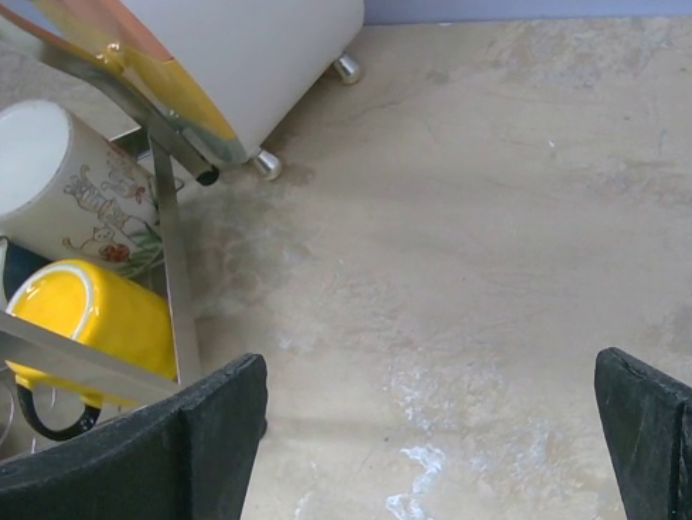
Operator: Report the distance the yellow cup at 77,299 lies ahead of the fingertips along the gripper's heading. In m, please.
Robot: approximately 0.140 m
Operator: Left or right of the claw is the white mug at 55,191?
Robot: left
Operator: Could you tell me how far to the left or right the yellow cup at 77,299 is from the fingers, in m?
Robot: 0.226 m left
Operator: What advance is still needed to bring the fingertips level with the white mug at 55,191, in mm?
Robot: approximately 206 mm
